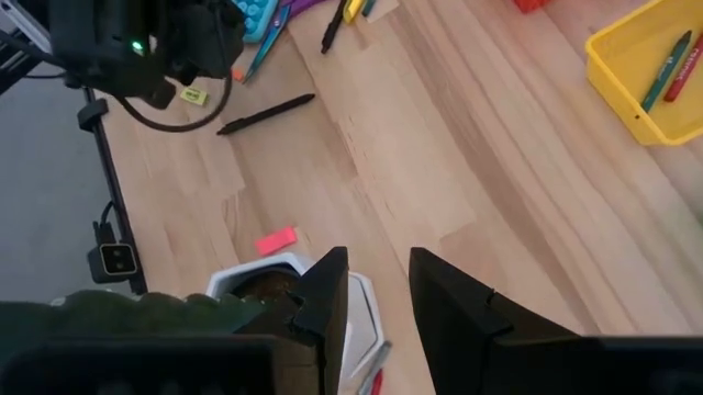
The axial distance from the jaws to the black pen near (333, 26) is 39.6 cm.
Along the gripper's own axes, the red crayon near (689, 65) is offset from the fingertips by 29.7 cm to the right, 5.7 cm up and 24.8 cm forward.
Aligning the claw with the black pen near (333, 26) in the tool frame takes 3.1 cm to the left and 10.3 cm up.
